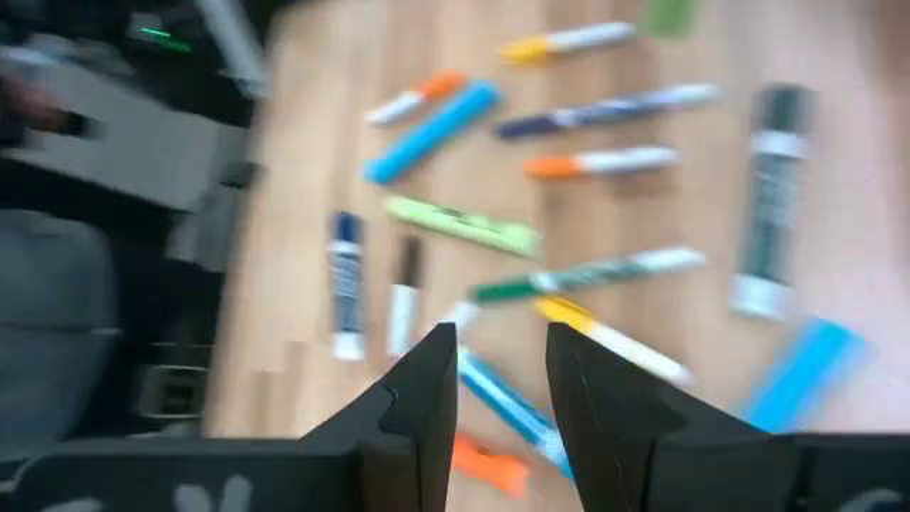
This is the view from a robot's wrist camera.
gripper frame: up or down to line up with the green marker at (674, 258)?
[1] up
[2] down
2
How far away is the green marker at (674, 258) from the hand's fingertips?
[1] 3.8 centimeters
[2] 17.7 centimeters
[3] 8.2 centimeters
2
